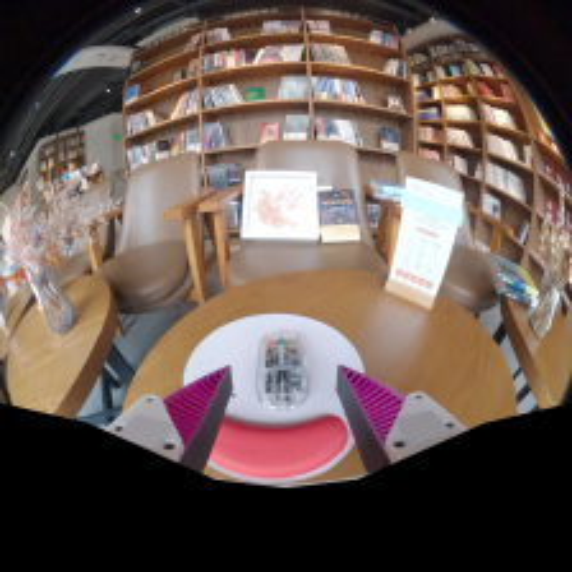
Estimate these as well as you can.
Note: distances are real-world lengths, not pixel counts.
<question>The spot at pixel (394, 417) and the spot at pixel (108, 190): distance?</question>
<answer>It's about 58.7 inches.</answer>
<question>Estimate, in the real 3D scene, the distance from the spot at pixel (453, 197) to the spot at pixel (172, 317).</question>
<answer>53.2 inches</answer>
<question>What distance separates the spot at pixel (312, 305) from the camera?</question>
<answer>Maybe 15.2 inches.</answer>
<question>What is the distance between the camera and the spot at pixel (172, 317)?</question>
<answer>Estimated at 46.4 inches.</answer>
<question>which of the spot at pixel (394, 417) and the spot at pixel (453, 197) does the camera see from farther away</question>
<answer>Farther: the spot at pixel (453, 197)</answer>
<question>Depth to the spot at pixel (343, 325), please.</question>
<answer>Roughly 13.5 inches from the viewpoint.</answer>
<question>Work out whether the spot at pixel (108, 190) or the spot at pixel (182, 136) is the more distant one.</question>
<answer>The spot at pixel (182, 136), by depth.</answer>
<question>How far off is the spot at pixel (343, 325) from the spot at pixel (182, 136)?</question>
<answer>Around 80.5 inches.</answer>
